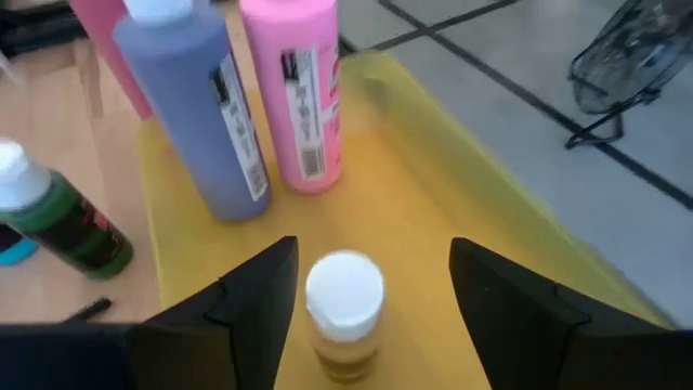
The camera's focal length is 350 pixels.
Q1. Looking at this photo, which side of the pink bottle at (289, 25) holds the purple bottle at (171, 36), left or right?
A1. Left.

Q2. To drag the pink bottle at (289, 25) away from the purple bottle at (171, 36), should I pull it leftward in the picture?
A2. No.

